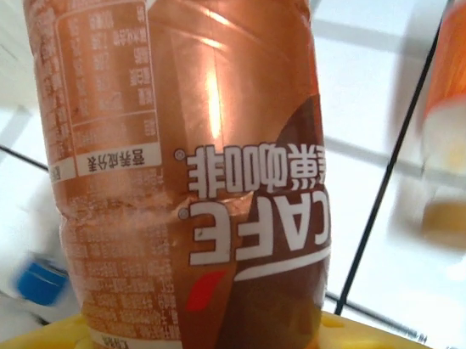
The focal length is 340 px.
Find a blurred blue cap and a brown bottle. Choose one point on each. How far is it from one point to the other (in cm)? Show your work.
Blurred blue cap: pixel (40, 279), depth ≈ 20.3 cm
Brown bottle: pixel (214, 207), depth ≈ 5.7 cm
Difference across the image ≈ 11.2 cm
Depth difference = 20.3 - 5.7 = 14.6 cm
Total distance = √(difference across the image² + depth difference²) = √(11.2² + 14.6²) = 18.4 cm
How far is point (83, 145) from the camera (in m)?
0.061
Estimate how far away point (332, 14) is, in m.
0.279
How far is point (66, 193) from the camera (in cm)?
6.6
